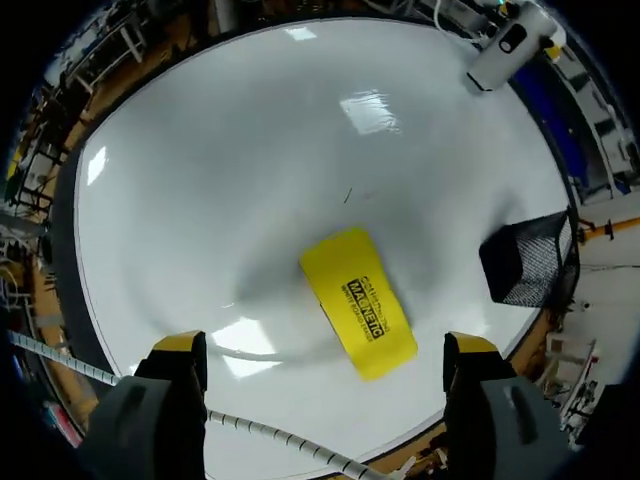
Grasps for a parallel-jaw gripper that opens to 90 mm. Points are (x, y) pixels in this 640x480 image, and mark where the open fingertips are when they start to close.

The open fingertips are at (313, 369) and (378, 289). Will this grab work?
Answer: No

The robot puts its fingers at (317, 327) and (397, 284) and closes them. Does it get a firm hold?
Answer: Yes

